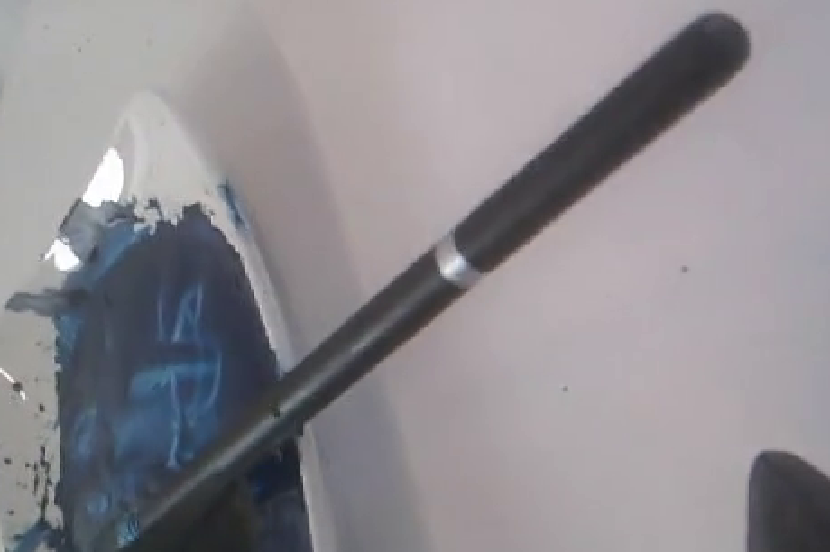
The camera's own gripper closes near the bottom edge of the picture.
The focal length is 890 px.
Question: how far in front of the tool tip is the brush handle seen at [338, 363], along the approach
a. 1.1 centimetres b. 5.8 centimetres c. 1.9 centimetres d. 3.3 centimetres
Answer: b. 5.8 centimetres

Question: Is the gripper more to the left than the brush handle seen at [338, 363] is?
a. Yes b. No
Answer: b. No

